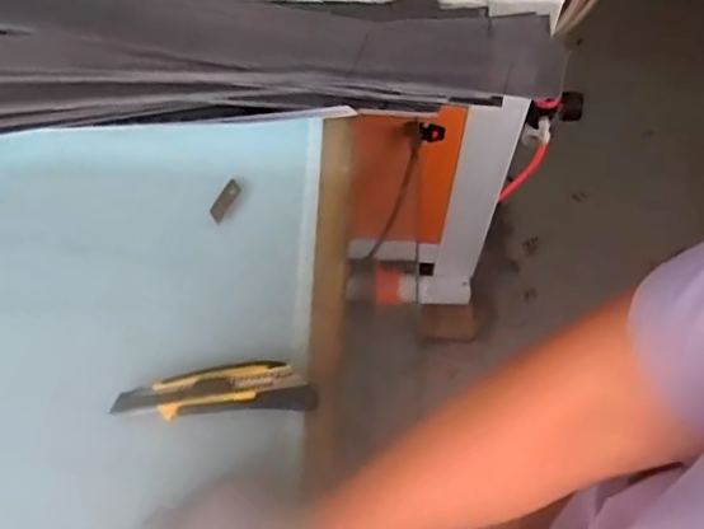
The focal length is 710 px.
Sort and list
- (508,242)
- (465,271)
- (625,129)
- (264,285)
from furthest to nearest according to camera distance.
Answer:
(625,129), (508,242), (465,271), (264,285)

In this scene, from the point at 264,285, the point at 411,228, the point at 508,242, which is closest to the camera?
the point at 264,285

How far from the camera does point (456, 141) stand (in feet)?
3.737

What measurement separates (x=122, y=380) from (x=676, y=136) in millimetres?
1686

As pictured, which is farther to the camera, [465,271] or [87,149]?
[465,271]

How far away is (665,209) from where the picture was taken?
1822 mm

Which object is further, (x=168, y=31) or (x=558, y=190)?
(x=558, y=190)

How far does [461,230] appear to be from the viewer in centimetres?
134.7

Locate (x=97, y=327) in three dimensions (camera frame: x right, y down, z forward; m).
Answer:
(-0.228, 0.056, 0.637)

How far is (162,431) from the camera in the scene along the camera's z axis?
1.903ft

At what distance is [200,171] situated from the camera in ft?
2.251

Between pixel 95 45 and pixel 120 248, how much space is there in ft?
0.721

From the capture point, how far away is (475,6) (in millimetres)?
780

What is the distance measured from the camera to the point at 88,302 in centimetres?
65.0

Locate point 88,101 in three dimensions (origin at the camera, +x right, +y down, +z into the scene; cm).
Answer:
(-26.4, -16.3, 71.2)

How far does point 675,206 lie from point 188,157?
1.515 meters

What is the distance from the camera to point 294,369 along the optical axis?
0.610 meters

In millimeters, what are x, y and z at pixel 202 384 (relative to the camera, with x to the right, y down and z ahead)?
(-124, 100, 593)

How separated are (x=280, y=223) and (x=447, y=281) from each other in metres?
0.773

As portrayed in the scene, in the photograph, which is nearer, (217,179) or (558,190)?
(217,179)

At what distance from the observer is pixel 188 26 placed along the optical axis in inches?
28.26

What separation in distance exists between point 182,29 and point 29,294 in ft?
0.978

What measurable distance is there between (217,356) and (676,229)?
1.550 metres
